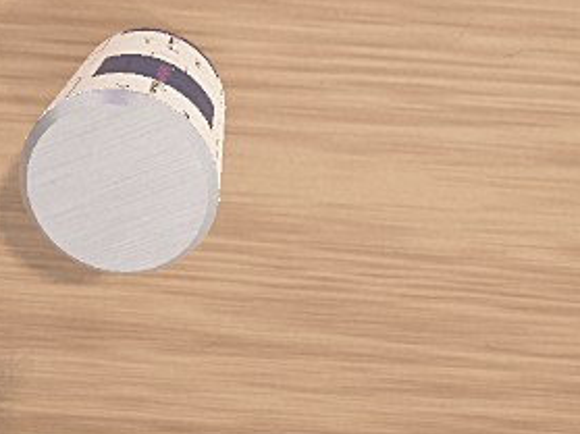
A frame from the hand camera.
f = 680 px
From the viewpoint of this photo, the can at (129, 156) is 23.8cm away.
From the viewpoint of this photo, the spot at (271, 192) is 36.8cm away.
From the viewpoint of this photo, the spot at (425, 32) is 33.8cm away.
